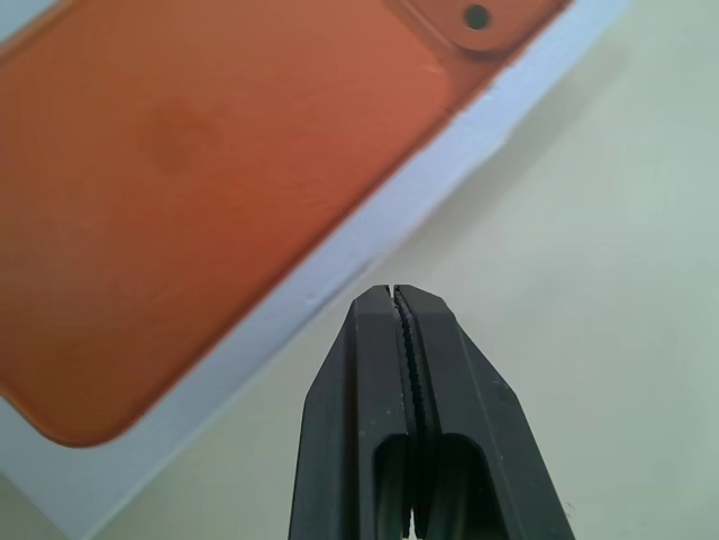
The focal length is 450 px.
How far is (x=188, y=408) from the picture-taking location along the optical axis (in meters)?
0.09

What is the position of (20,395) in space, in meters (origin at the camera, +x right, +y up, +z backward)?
(-0.066, -0.025, -0.087)

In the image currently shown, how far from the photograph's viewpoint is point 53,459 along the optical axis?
0.08 metres

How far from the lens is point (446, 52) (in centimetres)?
10.4

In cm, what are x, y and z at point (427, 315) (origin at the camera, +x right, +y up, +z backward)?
(1.3, -0.8, -7.9)

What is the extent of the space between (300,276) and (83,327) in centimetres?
4.5

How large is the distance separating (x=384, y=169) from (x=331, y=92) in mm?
21

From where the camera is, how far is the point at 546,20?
11.2cm

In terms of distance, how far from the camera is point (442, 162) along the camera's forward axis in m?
0.10

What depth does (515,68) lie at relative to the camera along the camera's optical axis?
0.340ft

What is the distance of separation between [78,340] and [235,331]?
3.1 cm

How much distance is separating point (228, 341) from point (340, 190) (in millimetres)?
40

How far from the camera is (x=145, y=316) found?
0.09 m

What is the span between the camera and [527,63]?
0.342 feet

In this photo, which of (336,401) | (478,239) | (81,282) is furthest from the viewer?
(478,239)

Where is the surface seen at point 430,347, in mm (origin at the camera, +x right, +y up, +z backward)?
(12, -12, -71)

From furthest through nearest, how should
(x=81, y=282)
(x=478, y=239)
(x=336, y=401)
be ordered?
(x=478, y=239) > (x=81, y=282) > (x=336, y=401)

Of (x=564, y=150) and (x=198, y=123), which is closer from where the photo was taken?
(x=198, y=123)

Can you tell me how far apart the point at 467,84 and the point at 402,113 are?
0.02 m

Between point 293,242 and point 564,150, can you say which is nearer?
point 293,242

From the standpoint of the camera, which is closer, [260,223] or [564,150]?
[260,223]

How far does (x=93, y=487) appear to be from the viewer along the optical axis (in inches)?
3.20
